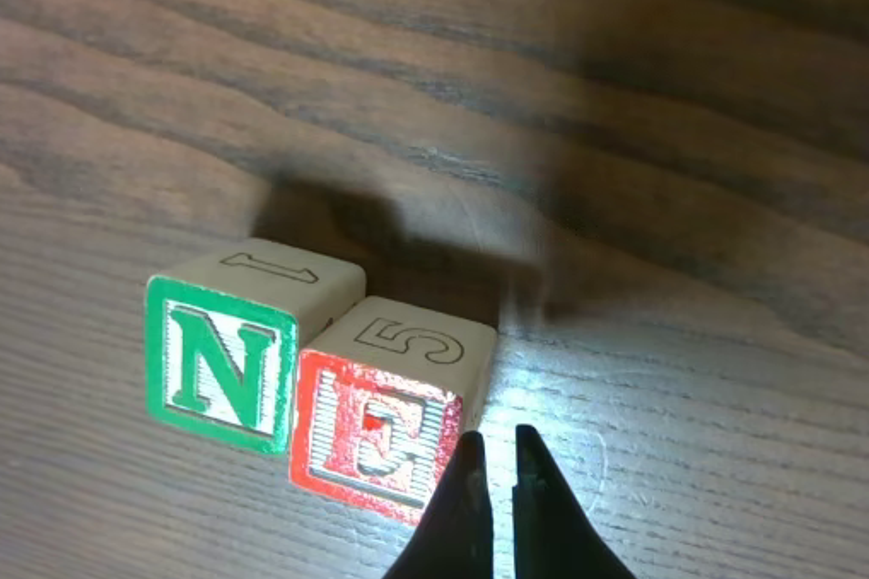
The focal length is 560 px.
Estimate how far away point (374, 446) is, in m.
0.10
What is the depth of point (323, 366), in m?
0.09
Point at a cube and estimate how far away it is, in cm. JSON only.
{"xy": [393, 381], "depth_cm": 9.2}
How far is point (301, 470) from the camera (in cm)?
10.1
